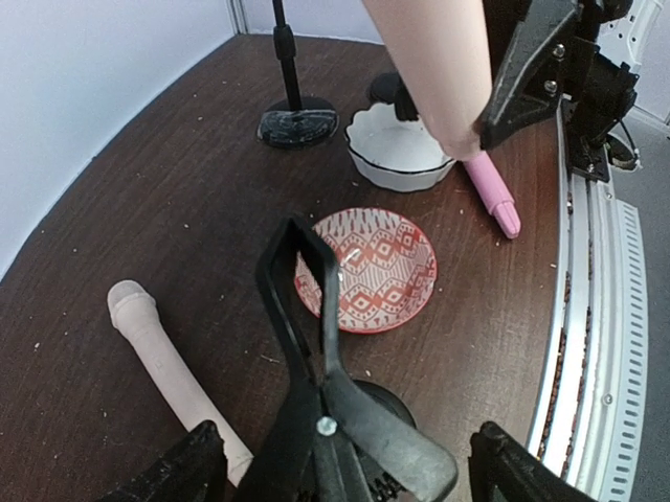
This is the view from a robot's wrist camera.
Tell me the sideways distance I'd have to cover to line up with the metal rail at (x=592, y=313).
Should be 0.256 m to the right.
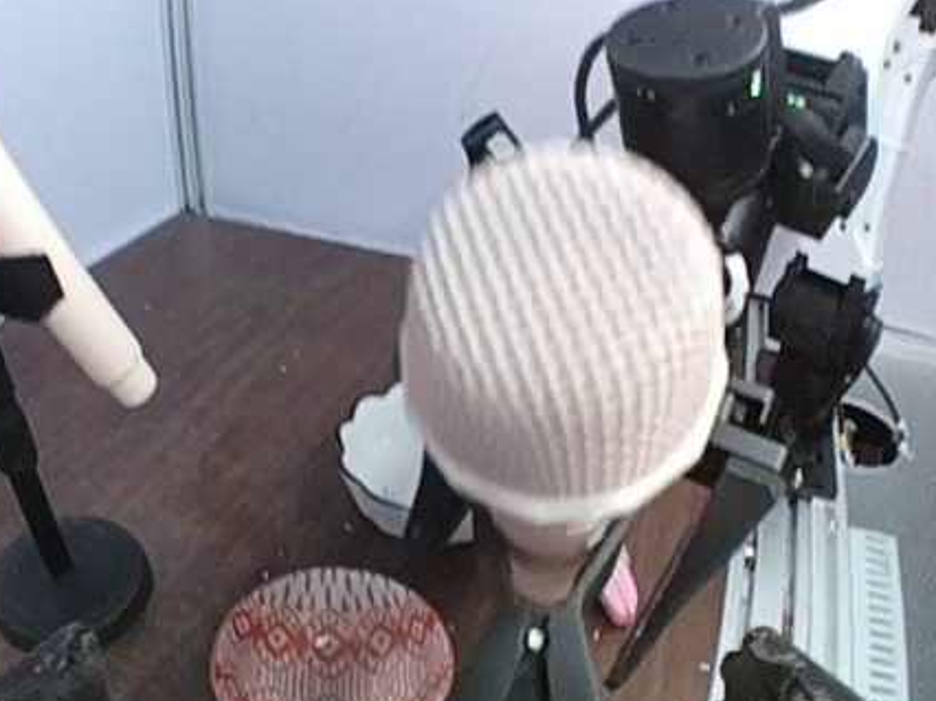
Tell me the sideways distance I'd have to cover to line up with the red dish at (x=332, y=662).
Should be 0.046 m to the left.
